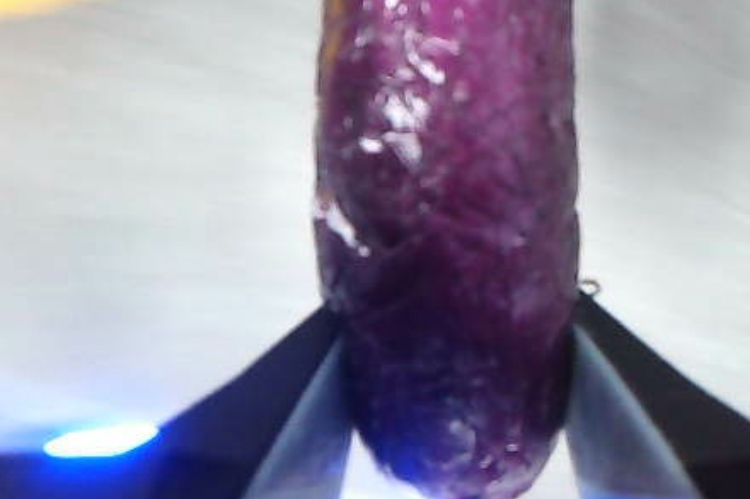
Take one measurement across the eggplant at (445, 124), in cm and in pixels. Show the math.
Physical span: about 3.4 cm
Edges: (318, 122), (575, 128)
Span in pixels = sqrt((575 - 318)^2 + (128 - 122)^2) = 257 px
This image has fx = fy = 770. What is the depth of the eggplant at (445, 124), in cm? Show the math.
Depth = focal length * physical span / span in pixels = 770 * 3.4 / 257 = 10.2 cm
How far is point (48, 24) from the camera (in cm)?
24.7
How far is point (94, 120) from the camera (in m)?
0.248
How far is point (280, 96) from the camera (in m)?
0.232
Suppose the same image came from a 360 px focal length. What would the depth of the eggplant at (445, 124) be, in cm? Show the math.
Depth = focal length * physical span / span in pixels = 360 * 3.4 / 257 = 4.8 cm
